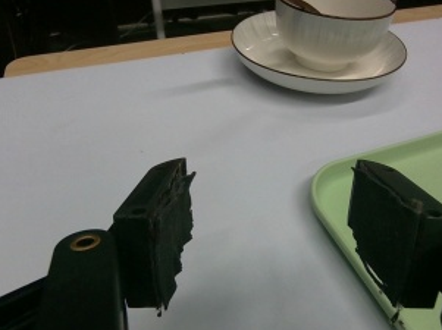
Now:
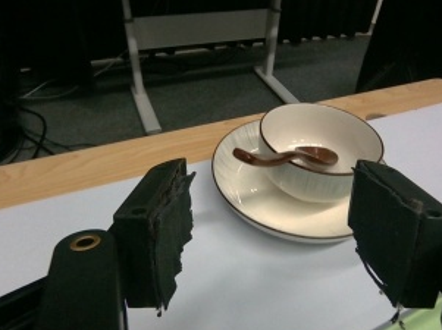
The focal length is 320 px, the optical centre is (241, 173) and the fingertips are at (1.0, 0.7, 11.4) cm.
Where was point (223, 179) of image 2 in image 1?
[242, 50]
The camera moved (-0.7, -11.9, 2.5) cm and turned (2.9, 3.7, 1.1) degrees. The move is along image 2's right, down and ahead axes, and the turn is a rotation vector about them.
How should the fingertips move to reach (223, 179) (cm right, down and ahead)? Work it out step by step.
Same point in image 1: (242, 50)
Lens distortion: small
Corrected for the turn = (242, 50) rotated by (-2.9, -3.7, -1.1) degrees = (219, 68)
Shift in y = 68 - 179 = -111 px
Pixels from centre = 68 - 173 = -105 px
Depth = (focal length × move down - pixels from centre × move ahead) / shift = (320 × (-11.9) - (-105) × 2.5) / (-111) = (-3808 - (-262.5)) / (-111) = -3545.5 / (-111) = 31.9 cm
Right of the camera = (x - centre x) × depth / focal length = (223 - 241) × 31.9 / 320 = -1.8 cm
Down from the camera = (y - centre y) × depth / focal length = (179 - 173) × 31.9 / 320 = 0.6 cm
Offset = (right, down, depth) - fingertips = (-1.8, 0.6, 31.9) - (1.0, 0.7, 11.4) = (-2.8, -0.1, 20.5) cm
Would closing now pinch that exact spot? no
